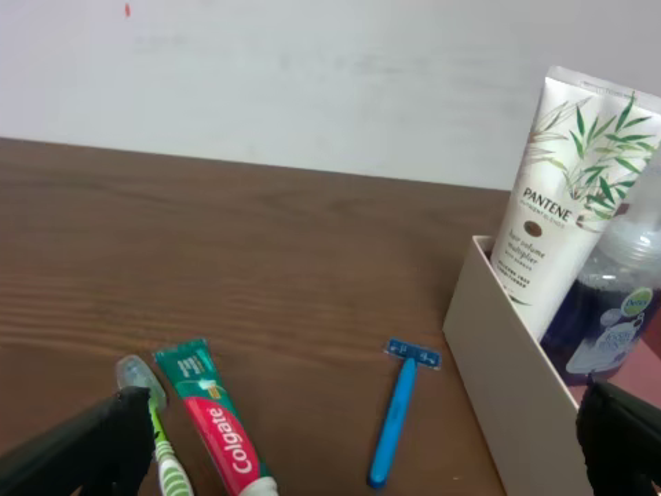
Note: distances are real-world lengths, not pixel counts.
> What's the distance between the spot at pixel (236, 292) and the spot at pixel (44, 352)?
about 13.6 cm
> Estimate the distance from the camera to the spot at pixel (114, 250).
about 40.9 cm
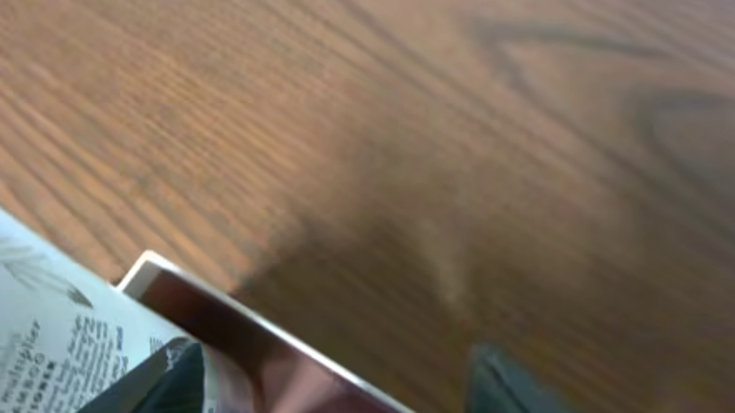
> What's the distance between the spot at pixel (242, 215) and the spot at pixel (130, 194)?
about 6.1 cm
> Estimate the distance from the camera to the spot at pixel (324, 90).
about 29.5 cm
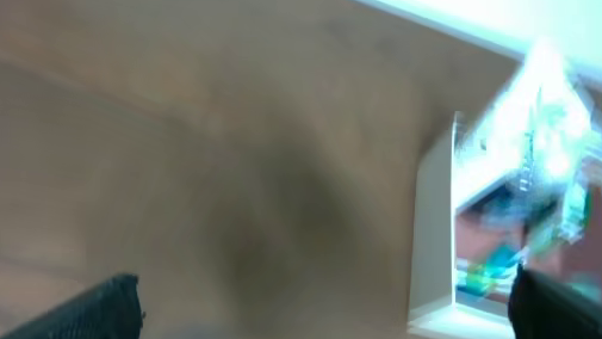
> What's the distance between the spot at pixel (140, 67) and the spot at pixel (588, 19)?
about 64.8 cm
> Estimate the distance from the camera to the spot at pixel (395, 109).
about 51.9 cm
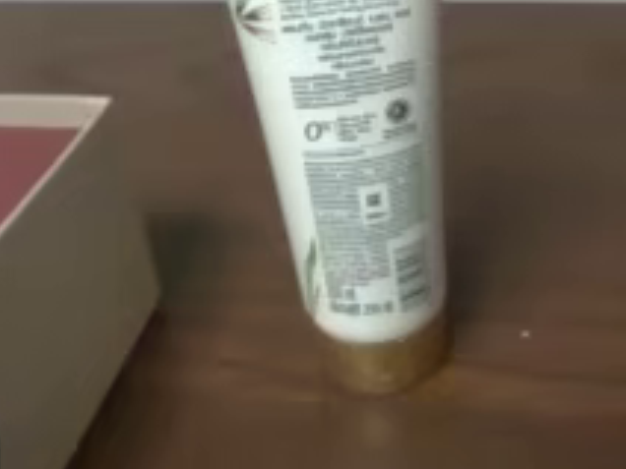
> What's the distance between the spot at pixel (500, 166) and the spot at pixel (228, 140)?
about 14.1 cm
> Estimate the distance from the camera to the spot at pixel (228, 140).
about 49.6 cm
